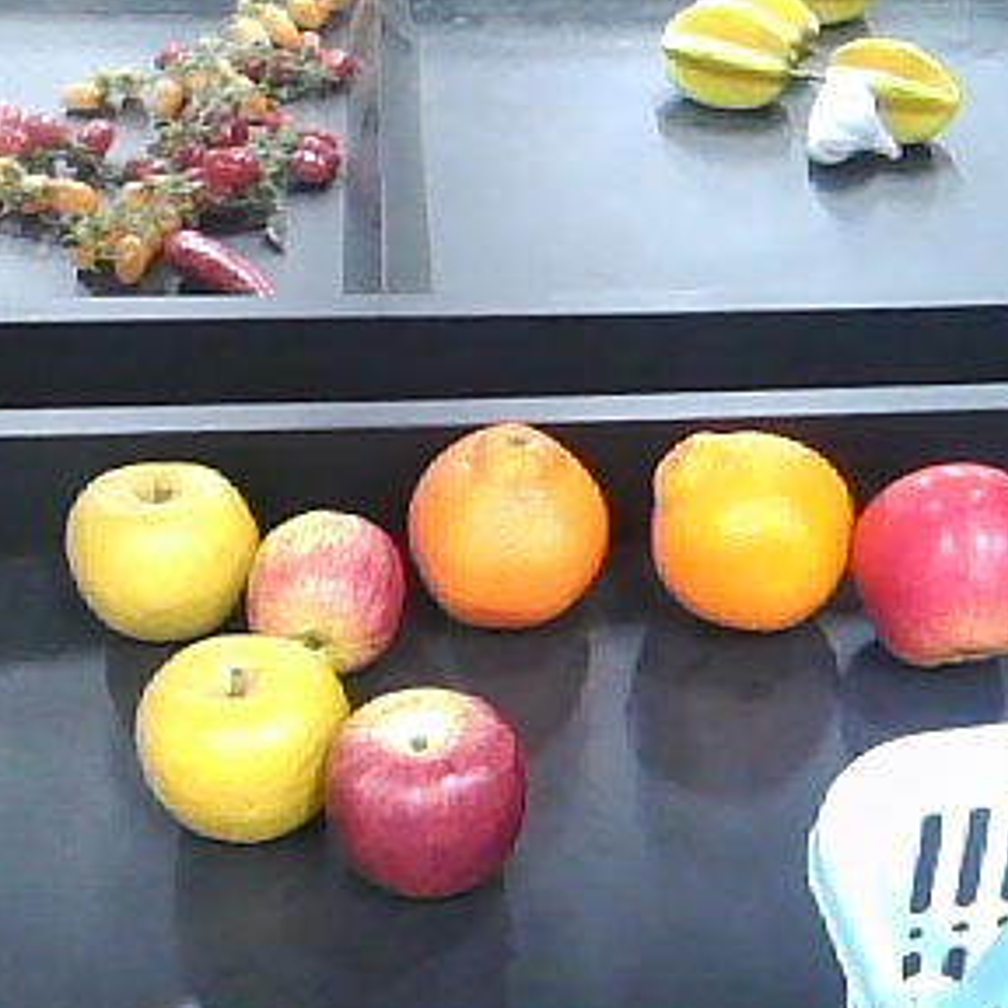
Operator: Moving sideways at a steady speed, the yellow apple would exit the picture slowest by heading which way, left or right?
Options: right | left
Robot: right
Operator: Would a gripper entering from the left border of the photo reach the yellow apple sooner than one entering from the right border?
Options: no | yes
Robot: yes
